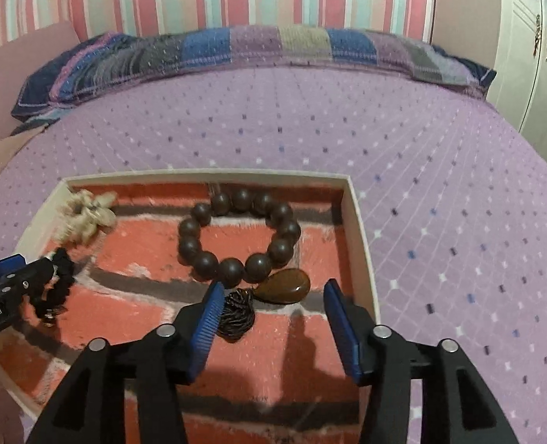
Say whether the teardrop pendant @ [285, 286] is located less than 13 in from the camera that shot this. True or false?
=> true
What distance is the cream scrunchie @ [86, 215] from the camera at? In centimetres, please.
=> ~18.4 cm
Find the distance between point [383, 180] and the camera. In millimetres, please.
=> ~252 mm
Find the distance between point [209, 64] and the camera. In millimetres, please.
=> ~632 mm
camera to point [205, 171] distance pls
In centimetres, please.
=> ~21.1 cm
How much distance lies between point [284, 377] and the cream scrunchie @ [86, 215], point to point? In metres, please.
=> ~0.223 m
